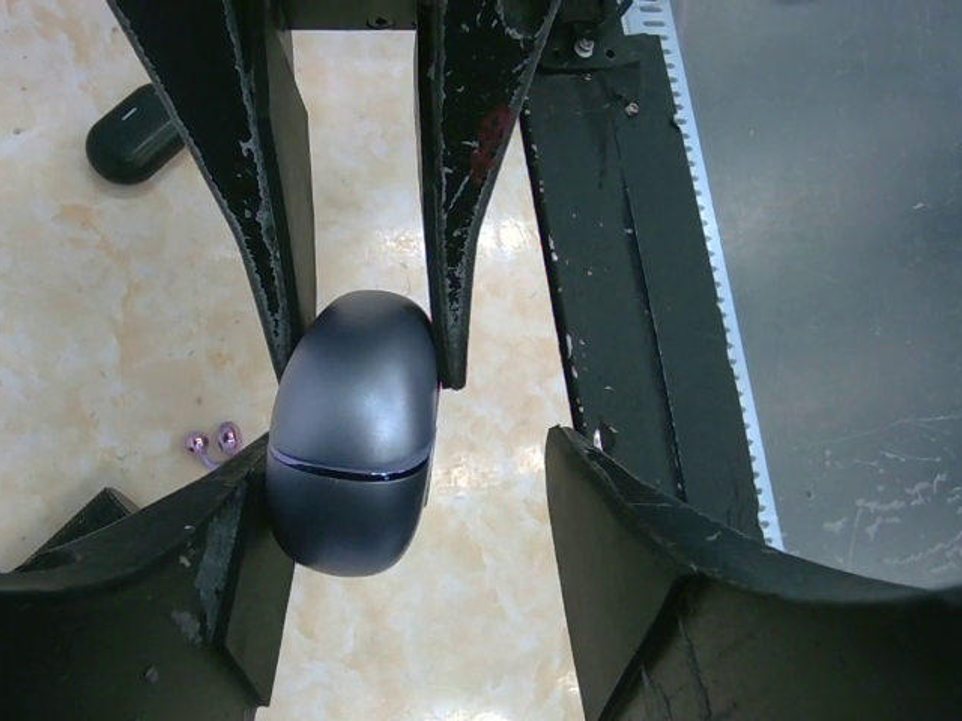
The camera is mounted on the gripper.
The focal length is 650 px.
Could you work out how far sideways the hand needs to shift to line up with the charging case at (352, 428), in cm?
Left 1.1 centimeters
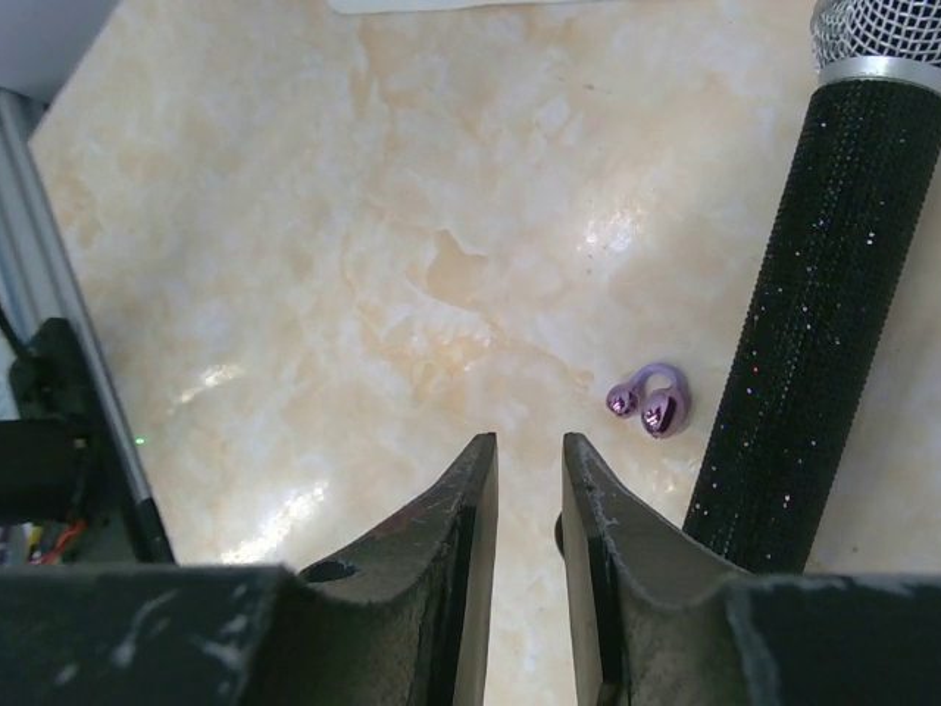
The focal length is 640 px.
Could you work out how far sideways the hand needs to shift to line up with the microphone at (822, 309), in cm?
Right 8.2 centimeters
